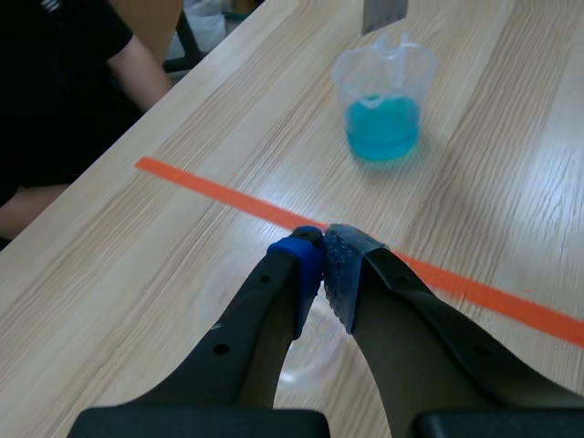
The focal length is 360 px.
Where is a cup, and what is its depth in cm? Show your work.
Pixel: (384, 81)
Endpoints: (378, 39), (404, 153)
Span in pixels = sqrt((404 - 378)^2 + (153 - 39)^2) = 117 px
Actual span: about 12.3 cm
Distance = focal length * actual span / span in pixels = 360 * 12.3 / 117 = 37.8 cm
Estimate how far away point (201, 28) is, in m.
1.937
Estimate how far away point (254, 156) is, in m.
0.419
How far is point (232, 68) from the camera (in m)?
0.534
